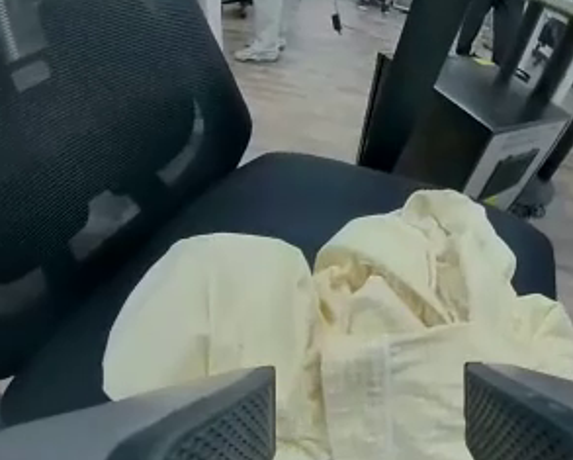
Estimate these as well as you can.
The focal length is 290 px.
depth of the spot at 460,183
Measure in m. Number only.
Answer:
0.637
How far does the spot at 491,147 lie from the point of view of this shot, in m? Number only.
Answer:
0.553
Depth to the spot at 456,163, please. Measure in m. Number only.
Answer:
0.627
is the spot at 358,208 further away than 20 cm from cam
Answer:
Yes.
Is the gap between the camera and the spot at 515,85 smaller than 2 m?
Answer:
Yes.
